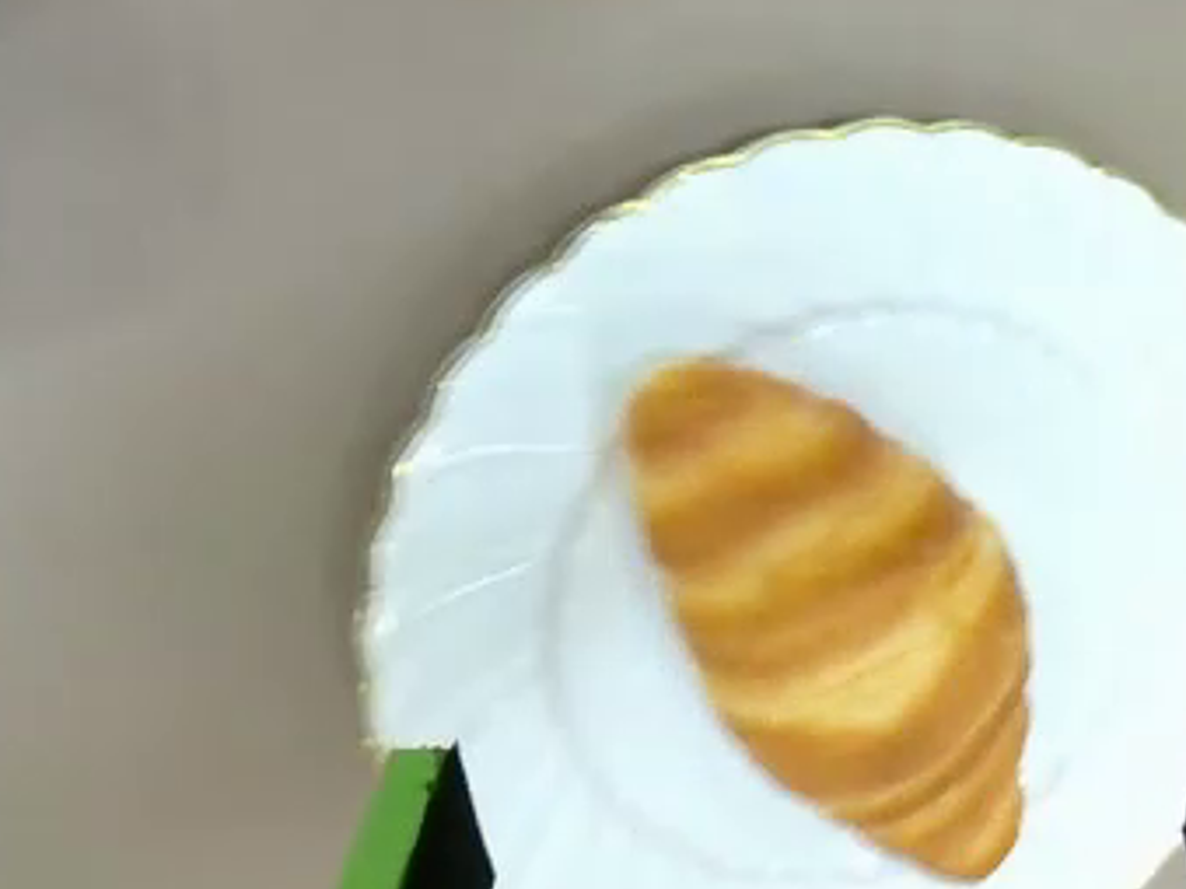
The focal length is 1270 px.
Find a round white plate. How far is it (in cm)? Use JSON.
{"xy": [956, 278], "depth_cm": 25.7}
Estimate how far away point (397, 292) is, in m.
0.25
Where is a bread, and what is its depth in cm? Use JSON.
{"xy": [848, 600], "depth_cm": 23.8}
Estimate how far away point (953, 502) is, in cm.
25.5
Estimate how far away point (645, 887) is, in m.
0.28
